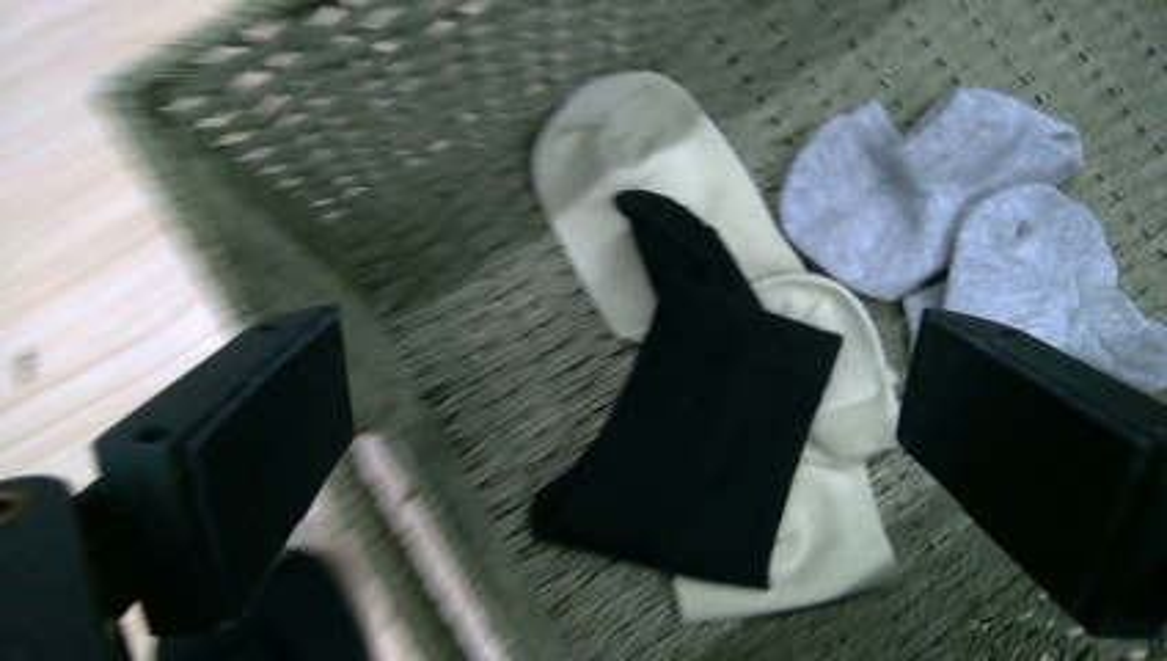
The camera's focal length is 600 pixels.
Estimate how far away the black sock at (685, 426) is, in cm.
21.4
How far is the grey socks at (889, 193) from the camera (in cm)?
21.1
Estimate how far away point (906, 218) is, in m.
0.23
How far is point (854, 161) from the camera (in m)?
0.24
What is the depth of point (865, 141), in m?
0.24
